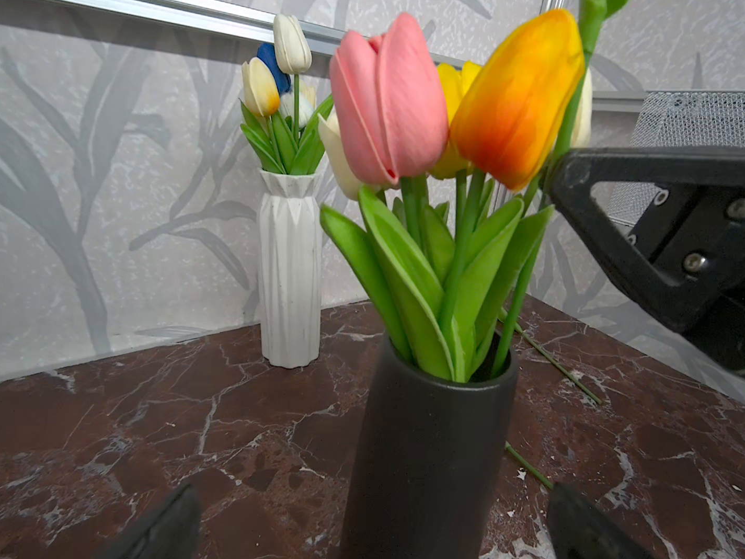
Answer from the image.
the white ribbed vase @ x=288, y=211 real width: 77 millimeters
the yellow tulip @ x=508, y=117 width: 27 millimeters
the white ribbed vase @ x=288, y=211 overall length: 236 millimeters
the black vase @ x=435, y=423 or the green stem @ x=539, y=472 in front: The black vase
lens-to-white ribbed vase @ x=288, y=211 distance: 403 millimeters
